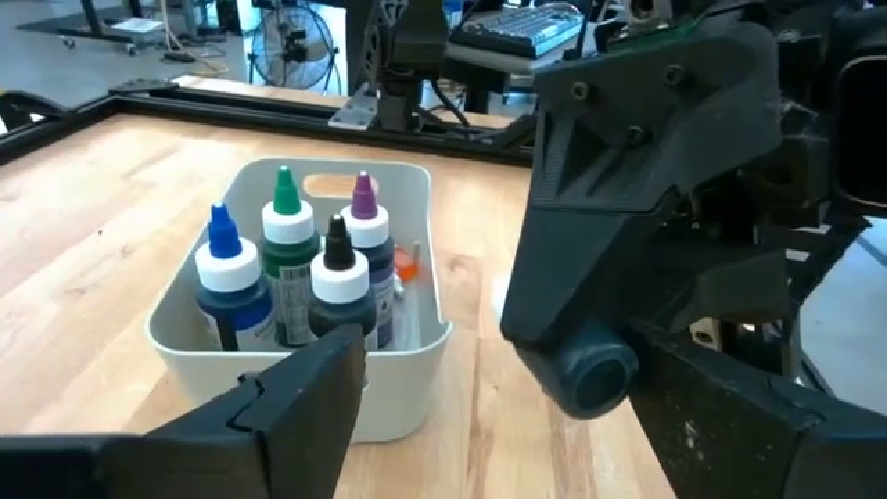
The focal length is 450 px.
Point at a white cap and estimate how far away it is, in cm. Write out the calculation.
Location: (226, 275)
Endpoints: (199, 271), (258, 259)
Size in the image = sqrt((258 - 199)^2 + (271 - 259)^2) = 60 px
True size: about 2.7 cm
Depth = focal length * true size / size in the image = 450 * 2.7 / 60 = 20.2 cm
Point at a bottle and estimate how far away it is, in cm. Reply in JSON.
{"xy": [291, 240], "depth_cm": 24.9}
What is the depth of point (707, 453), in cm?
7.6
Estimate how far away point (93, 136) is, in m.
0.519
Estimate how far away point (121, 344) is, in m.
0.285
